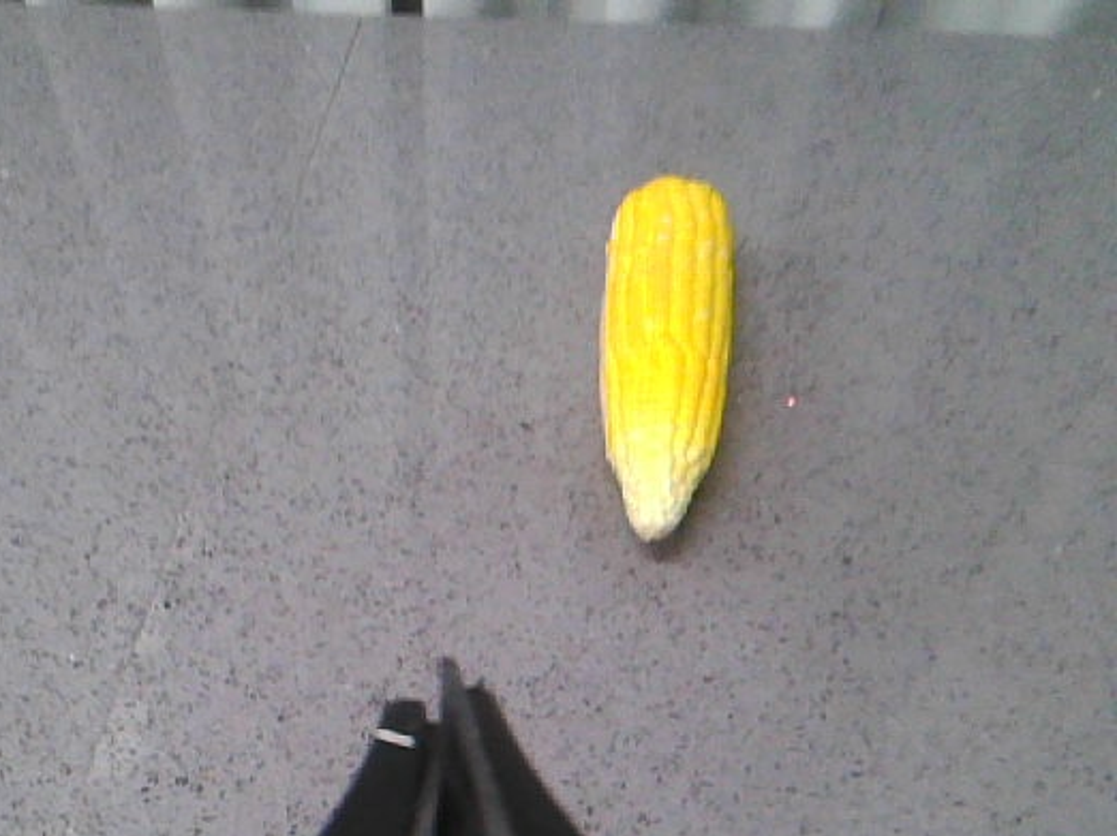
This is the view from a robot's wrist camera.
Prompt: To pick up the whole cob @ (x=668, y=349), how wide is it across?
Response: Maybe 4.8 centimetres.

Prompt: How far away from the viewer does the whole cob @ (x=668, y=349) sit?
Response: Around 38.5 centimetres.

